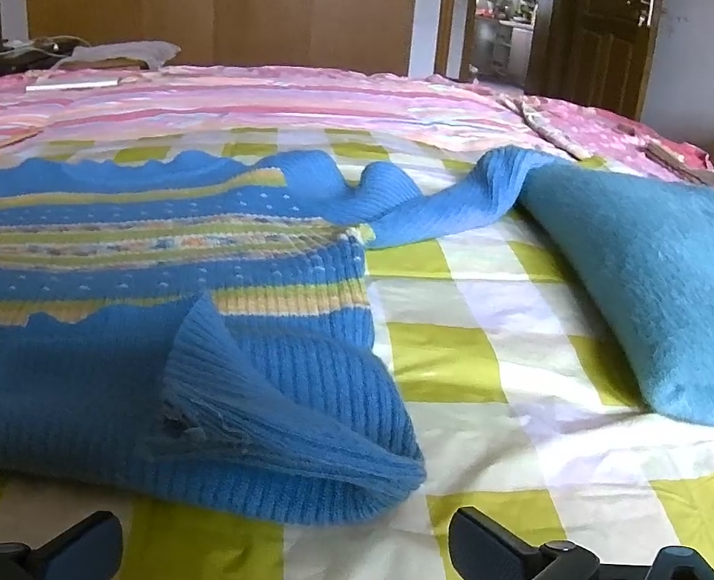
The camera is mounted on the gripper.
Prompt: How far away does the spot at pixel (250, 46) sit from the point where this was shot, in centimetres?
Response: about 217.6 cm

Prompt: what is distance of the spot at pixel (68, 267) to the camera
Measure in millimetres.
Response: about 303 mm

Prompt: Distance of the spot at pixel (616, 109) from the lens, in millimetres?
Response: about 2465 mm

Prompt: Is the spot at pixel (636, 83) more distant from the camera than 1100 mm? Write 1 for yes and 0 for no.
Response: 1

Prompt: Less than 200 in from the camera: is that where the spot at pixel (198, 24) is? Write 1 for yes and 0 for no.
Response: 1

